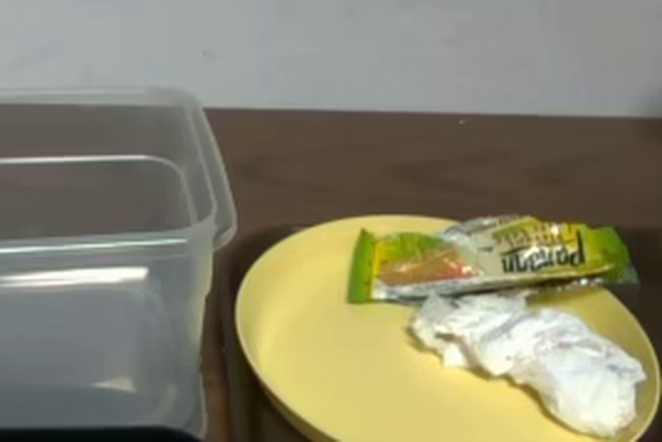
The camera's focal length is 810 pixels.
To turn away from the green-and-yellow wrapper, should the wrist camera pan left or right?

left

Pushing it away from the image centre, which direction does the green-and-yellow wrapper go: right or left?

right

